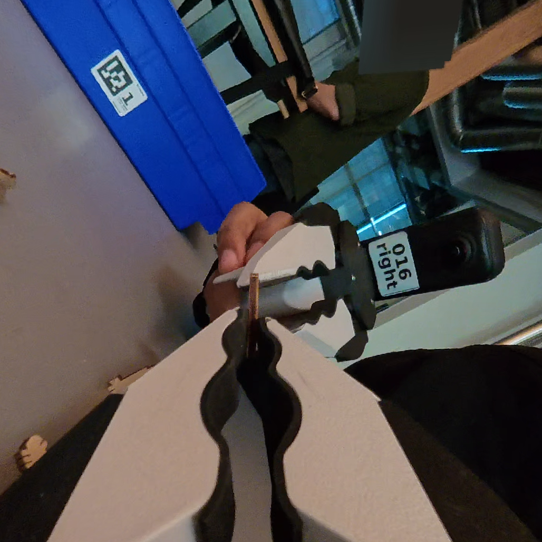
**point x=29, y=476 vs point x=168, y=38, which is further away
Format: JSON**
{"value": "point x=168, y=38"}

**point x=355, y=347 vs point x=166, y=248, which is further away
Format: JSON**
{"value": "point x=166, y=248"}

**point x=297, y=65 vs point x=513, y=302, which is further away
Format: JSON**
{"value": "point x=513, y=302"}

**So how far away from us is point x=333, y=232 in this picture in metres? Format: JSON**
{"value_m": 0.265}

